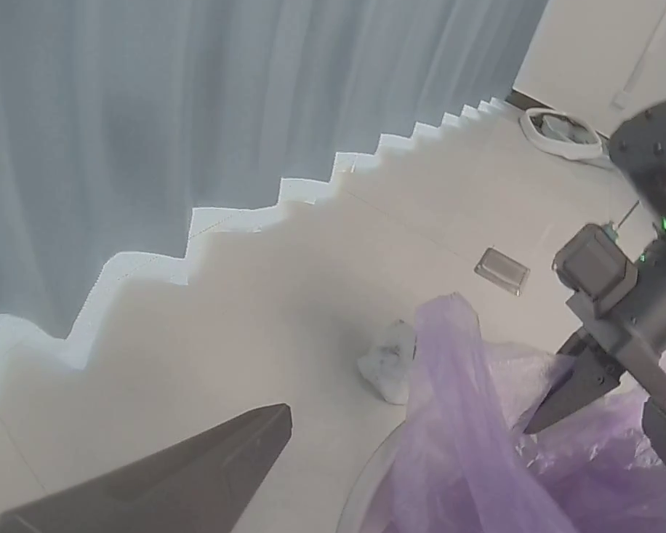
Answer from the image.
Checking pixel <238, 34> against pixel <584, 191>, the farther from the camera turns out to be pixel <584, 191>.
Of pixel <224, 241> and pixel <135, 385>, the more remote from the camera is pixel <224, 241>.
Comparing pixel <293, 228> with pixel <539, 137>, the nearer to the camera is pixel <293, 228>.
